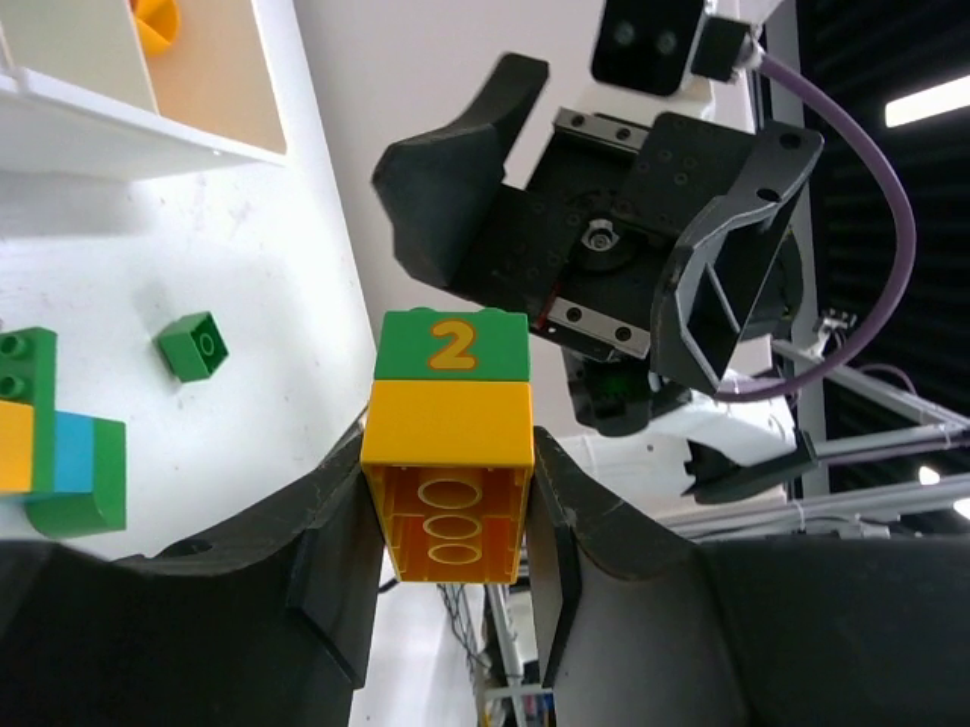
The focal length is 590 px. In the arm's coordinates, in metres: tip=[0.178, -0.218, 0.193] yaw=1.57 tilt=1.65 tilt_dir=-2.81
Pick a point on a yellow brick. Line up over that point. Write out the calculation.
Yellow brick: at (446, 455)
Going straight down, the gripper lands: left of the image
Error right in the image: about -0.023 m (measured in the arm's xy plane; from this camera angle, the point appears right of the landing spot)
Error up in the image: about -0.035 m
Image right, in the arm's axes = (cos(yaw), sin(yaw)) = (cos(1.57), sin(1.57)) = (0.001, 1.000)
Image up, in the arm's axes = (-sin(yaw), cos(yaw)) = (-1.000, 0.001)
Move = error right * image right + error up * image up = -0.023 * (0.001, 1.000) + (-0.035) * (-1.000, 0.001) = (0.035, -0.023) m
Target = tip + move = (0.178, -0.218) + (0.035, -0.023) = (0.213, -0.241) m
Distance to move = sqrt(0.035^2 + (-0.023)^2) = 0.042 m
Lined up before the move (within 0.02 m)? 0.042 >= 0.02, so no
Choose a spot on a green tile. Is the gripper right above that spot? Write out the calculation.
Green tile: at (28, 352)
Going straight down, the gripper lands: left of the image
Error right in the image: about -0.021 m (measured in the arm's xy plane; from this camera angle, the point appears right of the landing spot)
Error up in the image: about 0.075 m
Image right, in the arm's axes = (cos(yaw), sin(yaw)) = (cos(1.57), sin(1.57)) = (0.001, 1.000)
Image up, in the arm's axes = (-sin(yaw), cos(yaw)) = (-1.000, 0.001)
Move = error right * image right + error up * image up = -0.021 * (0.001, 1.000) + 0.075 * (-1.000, 0.001) = (-0.075, -0.021) m
Target = tip + move = (0.178, -0.218) + (-0.075, -0.021) = (0.103, -0.239) m
Distance to move = sqrt((-0.075)^2 + (-0.021)^2) = 0.078 m
Lined up (within 0.02 m)? 0.078 >= 0.02, so no
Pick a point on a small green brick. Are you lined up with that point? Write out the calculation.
Small green brick: at (409, 355)
Going straight down, the gripper lands: left of the image
Error right in the image: about -0.033 m (measured in the arm's xy plane; from this camera angle, the point appears right of the landing spot)
Error up in the image: about -0.013 m
Image right, in the arm's axes = (cos(yaw), sin(yaw)) = (cos(1.57), sin(1.57)) = (0.001, 1.000)
Image up, in the arm's axes = (-sin(yaw), cos(yaw)) = (-1.000, 0.001)
Move = error right * image right + error up * image up = -0.033 * (0.001, 1.000) + (-0.013) * (-1.000, 0.001) = (0.013, -0.033) m
Target = tip + move = (0.178, -0.218) + (0.013, -0.033) = (0.191, -0.251) m
Distance to move = sqrt(0.013^2 + (-0.033)^2) = 0.035 m
Lined up (within 0.02 m)? 0.035 >= 0.02, so no
